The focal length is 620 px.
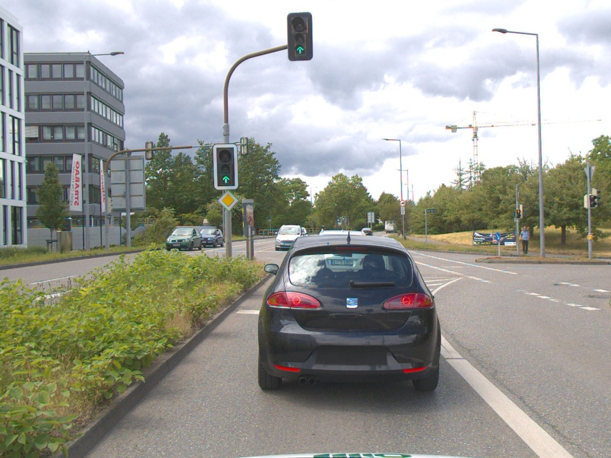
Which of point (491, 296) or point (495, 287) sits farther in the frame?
point (495, 287)

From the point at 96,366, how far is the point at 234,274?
9.16 metres

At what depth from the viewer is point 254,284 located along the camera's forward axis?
13737mm

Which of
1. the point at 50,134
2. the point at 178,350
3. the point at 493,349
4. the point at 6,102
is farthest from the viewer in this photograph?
the point at 50,134

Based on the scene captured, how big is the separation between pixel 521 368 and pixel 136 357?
4.21 meters

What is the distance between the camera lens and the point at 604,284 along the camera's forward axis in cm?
1680

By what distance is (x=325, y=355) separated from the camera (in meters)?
4.95

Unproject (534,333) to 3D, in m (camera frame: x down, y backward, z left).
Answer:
(1.49, -9.06, -3.41)

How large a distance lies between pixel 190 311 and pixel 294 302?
3835 mm

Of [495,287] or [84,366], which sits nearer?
[84,366]

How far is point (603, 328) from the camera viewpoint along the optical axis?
969cm

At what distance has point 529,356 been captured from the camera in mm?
7599

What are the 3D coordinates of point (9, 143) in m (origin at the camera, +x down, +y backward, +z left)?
(-6.55, -50.34, 23.65)

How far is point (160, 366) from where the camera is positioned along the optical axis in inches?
250

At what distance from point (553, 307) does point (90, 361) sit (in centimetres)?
975

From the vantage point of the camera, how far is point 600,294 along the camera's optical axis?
1462 centimetres

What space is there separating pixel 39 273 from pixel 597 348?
18725mm

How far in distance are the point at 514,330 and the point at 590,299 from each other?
17.0 feet

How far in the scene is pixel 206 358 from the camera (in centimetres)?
734

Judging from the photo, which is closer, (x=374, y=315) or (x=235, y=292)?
(x=374, y=315)

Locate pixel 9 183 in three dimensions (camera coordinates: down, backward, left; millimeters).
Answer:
(-3443, -50116, 23537)

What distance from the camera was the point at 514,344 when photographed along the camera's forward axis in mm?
8353

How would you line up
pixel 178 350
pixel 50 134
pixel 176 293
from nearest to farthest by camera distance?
1. pixel 178 350
2. pixel 176 293
3. pixel 50 134
